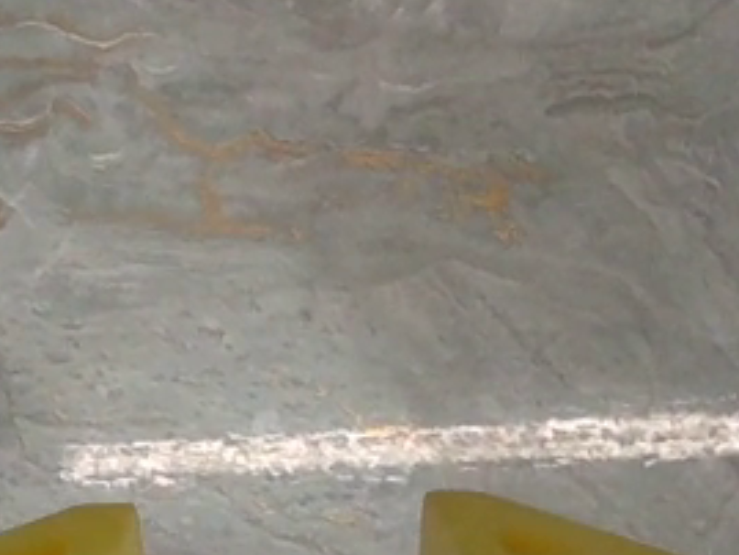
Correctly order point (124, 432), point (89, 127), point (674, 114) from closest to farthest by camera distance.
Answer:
point (674, 114), point (89, 127), point (124, 432)

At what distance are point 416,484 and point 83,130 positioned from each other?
9.1 cm

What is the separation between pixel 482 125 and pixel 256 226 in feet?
0.15

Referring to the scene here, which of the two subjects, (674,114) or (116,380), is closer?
(674,114)

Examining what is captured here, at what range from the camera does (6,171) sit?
0.668ft

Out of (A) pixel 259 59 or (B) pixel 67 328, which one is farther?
(B) pixel 67 328

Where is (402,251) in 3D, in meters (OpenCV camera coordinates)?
(0.006, -0.005, 0.193)

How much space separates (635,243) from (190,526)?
10.5cm

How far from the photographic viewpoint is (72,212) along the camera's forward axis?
20.4 cm

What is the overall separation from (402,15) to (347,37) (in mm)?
10

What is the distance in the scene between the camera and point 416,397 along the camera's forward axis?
20.2cm

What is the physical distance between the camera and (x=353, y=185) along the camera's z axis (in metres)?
0.19

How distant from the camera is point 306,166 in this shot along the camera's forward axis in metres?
0.19

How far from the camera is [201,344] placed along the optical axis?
20.7 centimetres

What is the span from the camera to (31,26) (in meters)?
0.19

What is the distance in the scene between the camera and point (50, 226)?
0.675 ft

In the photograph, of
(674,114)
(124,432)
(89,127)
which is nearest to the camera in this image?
(674,114)

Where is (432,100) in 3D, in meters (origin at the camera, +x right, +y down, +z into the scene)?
(0.011, -0.030, 0.182)

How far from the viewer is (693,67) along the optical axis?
0.17 m

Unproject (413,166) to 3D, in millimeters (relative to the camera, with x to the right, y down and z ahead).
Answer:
(7, -19, 187)

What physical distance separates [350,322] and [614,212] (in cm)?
5.1
